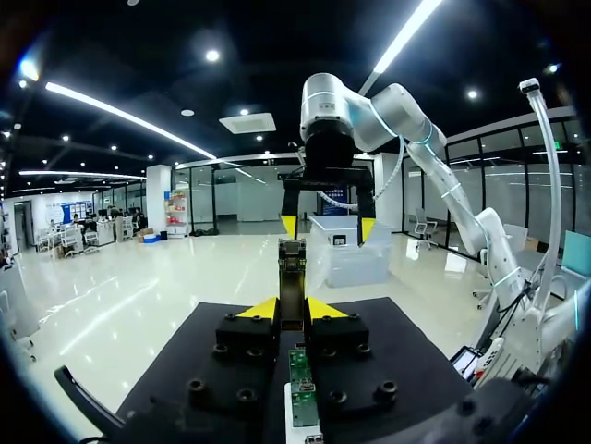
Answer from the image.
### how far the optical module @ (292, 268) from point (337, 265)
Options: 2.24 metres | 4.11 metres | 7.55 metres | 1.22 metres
2.24 metres

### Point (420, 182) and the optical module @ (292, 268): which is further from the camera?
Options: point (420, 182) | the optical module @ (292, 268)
point (420, 182)

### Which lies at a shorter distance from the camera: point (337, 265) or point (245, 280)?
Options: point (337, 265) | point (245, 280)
point (337, 265)

